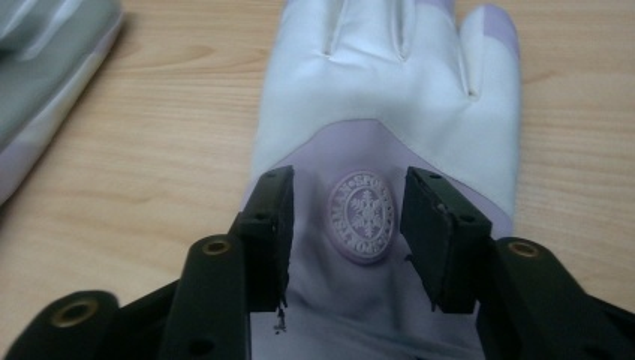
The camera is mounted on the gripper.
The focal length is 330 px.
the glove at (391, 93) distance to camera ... 11 cm
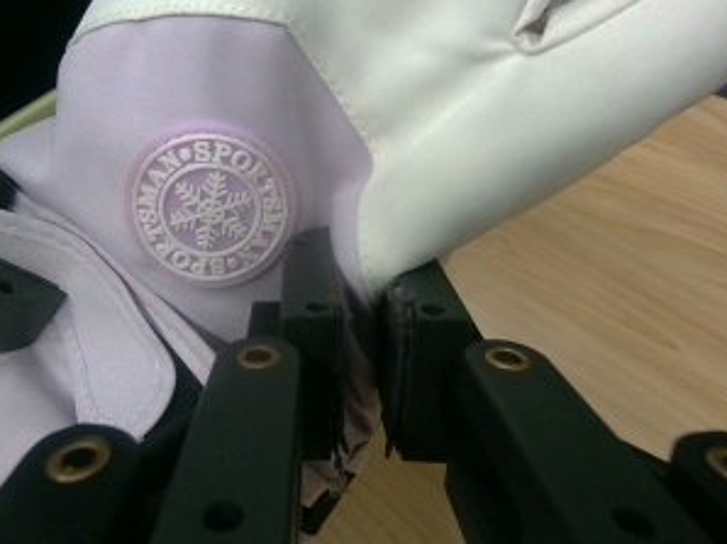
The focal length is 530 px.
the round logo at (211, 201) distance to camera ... 9 cm
